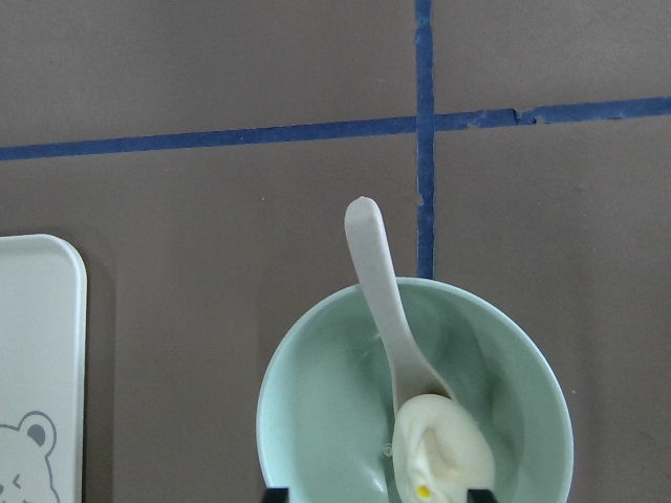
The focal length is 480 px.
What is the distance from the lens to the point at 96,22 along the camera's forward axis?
340mm

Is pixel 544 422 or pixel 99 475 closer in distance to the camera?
pixel 544 422

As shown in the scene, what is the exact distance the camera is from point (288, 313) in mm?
286

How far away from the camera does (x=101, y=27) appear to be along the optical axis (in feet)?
1.111

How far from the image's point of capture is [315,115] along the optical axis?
0.294 meters

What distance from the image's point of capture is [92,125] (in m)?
0.332

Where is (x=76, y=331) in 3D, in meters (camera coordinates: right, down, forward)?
(-0.169, 0.053, 0.315)

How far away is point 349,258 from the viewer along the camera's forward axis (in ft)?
0.920

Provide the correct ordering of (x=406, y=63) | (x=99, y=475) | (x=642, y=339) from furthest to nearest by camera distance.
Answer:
(x=99, y=475) > (x=406, y=63) > (x=642, y=339)

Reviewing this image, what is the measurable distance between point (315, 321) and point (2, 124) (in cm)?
29.3

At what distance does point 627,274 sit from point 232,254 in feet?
0.717

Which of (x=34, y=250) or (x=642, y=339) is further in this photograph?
(x=34, y=250)

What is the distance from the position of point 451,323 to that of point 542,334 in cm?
5.8

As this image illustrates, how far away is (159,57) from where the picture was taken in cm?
32.4

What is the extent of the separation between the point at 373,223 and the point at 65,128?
25.4 centimetres

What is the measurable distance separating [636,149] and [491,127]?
7.4 centimetres

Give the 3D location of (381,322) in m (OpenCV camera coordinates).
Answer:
(0.020, 0.033, 0.221)

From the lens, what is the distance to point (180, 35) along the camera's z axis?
12.68 inches

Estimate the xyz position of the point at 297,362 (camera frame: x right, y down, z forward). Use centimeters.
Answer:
(-1.9, 5.5, 23.6)

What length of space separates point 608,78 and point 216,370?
27.5 cm

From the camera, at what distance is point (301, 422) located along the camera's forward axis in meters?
0.246

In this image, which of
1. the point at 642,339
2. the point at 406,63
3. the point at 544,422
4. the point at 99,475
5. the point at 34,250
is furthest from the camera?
the point at 34,250

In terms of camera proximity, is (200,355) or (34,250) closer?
(200,355)
